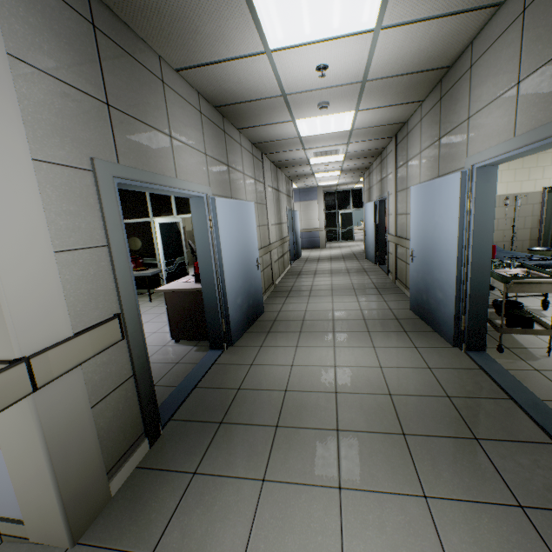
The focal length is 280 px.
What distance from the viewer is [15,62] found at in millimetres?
1393

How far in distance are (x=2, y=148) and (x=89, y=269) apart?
0.73 metres

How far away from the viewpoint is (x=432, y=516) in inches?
61.3

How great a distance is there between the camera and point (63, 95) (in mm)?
1645

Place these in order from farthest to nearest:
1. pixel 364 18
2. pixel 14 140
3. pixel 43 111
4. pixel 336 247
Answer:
pixel 336 247 > pixel 364 18 > pixel 43 111 > pixel 14 140

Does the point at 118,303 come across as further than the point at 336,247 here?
No

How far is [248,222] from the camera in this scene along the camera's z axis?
15.0ft

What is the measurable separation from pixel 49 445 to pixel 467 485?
2412 mm

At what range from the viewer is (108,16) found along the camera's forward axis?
2016 millimetres

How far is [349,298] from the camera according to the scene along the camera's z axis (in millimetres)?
5766

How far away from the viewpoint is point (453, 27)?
2.54 meters

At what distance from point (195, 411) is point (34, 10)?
2975mm

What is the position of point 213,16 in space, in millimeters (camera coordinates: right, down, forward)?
(-488, -2021, 2174)

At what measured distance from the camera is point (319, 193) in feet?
48.6

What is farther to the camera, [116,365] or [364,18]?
[364,18]

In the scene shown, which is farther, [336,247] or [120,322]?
[336,247]

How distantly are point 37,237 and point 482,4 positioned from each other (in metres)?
3.66

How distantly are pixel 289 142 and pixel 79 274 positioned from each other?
521 centimetres

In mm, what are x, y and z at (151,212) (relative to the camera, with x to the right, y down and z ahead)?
(-3342, -1707, 7488)

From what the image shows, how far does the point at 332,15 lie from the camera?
2.26 m

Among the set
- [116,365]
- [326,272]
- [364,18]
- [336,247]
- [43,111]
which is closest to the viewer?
[43,111]

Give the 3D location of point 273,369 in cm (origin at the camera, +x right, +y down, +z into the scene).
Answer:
(-3, 109, 326)

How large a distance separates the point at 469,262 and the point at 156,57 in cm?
377
